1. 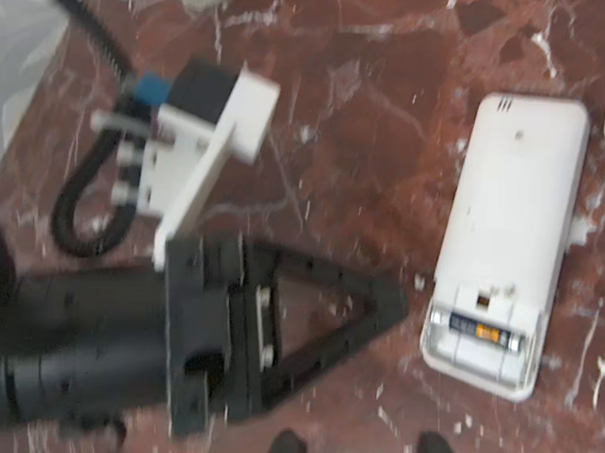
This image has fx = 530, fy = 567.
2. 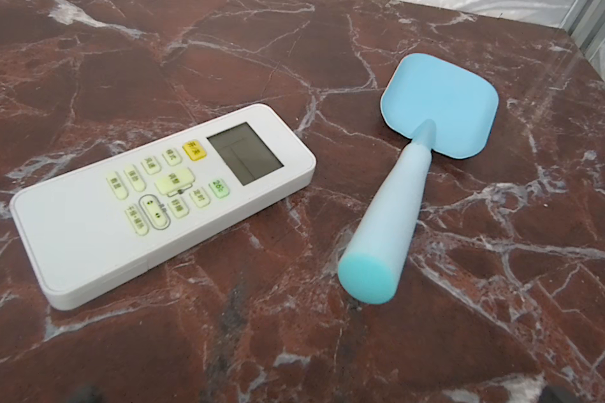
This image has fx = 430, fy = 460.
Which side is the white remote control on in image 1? Right.
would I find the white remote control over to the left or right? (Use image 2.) Left.
